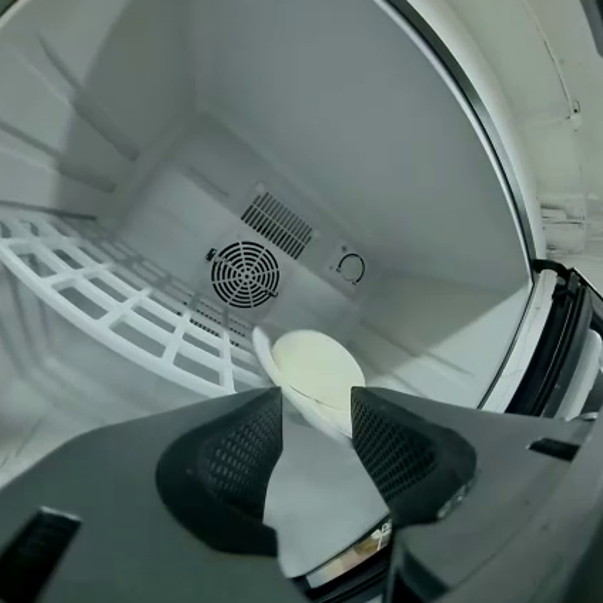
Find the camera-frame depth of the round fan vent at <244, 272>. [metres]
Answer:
0.248 metres
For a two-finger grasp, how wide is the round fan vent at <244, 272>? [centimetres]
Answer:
8.3 centimetres
